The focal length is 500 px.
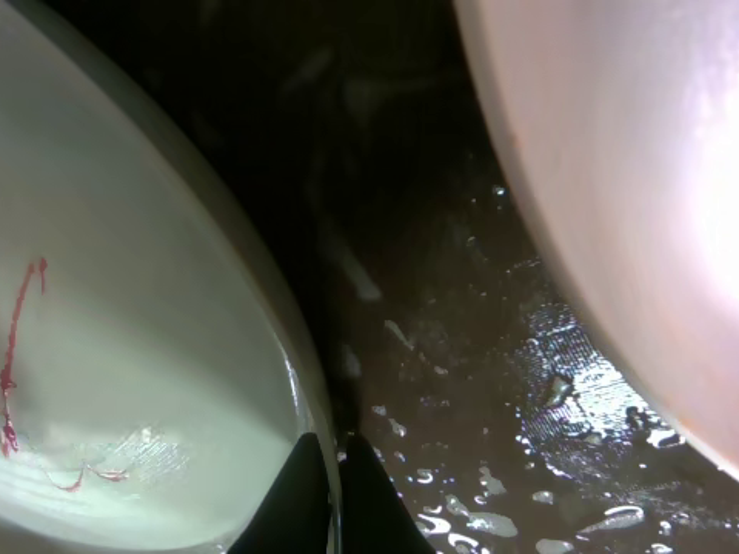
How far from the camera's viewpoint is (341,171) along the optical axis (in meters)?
0.071

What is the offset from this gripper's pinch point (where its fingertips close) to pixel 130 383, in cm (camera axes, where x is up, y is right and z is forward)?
(1.3, -4.1, 0.3)

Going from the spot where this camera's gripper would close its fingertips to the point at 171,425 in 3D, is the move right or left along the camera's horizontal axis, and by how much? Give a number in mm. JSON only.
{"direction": "left", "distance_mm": 34}

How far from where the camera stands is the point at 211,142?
72 mm

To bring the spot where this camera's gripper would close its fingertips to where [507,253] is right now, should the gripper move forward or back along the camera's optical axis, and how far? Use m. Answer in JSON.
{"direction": "back", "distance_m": 0.022}

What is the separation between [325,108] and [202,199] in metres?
0.023

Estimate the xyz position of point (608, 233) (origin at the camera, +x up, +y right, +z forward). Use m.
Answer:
(0.005, 0.029, 0.063)

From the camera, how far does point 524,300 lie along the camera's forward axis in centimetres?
7.6

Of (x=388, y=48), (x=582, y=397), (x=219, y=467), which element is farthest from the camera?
(x=219, y=467)

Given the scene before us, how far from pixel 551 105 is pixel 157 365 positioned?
0.260ft

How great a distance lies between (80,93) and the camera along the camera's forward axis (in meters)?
0.068

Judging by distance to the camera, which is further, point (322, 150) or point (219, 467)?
point (219, 467)

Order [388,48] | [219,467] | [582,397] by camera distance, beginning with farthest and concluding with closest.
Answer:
[219,467] → [582,397] → [388,48]

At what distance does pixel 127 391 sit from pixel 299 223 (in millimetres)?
55

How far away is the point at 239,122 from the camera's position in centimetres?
7.0

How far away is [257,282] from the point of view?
0.078 m

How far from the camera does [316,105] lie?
2.62 inches

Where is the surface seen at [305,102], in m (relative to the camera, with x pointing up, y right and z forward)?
(0.024, -0.009, 0.067)

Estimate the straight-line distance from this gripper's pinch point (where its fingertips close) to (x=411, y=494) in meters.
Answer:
0.021

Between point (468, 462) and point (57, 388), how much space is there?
86 mm

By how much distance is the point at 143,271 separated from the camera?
0.270 feet

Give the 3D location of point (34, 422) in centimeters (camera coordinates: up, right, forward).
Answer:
(-3.4, -7.7, 10.9)

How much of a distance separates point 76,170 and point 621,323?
0.083 m

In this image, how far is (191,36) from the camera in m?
0.065

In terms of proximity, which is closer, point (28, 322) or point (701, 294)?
point (701, 294)

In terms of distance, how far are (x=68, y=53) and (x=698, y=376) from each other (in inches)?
3.79

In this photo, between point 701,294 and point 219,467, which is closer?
point 701,294
